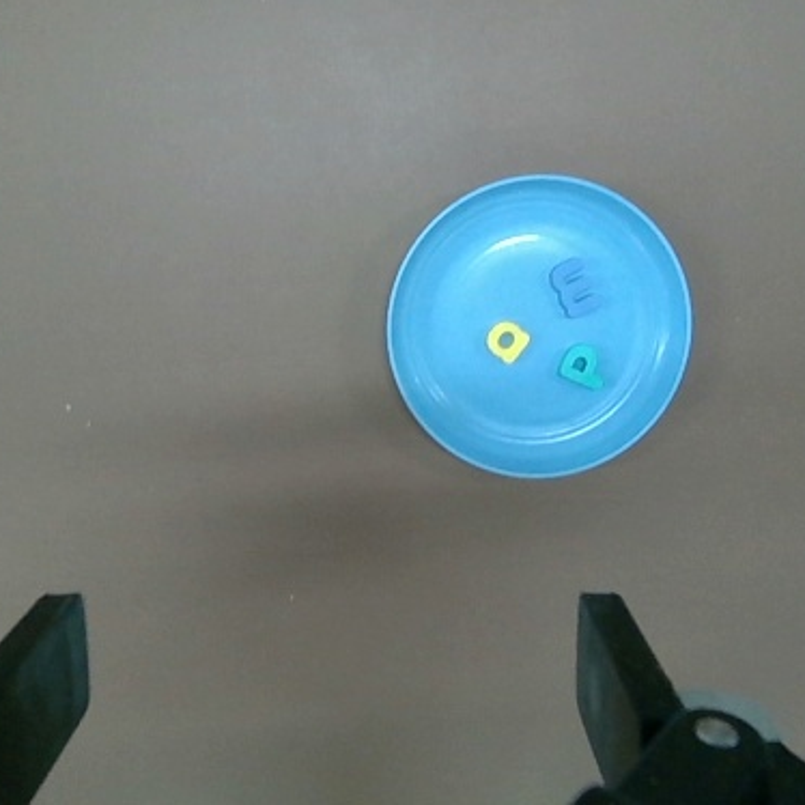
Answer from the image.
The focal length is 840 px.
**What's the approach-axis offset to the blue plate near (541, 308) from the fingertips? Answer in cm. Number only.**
39.5

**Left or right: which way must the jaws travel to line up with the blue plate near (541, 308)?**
right

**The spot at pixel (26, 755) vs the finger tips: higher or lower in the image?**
lower

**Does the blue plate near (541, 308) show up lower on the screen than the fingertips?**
no

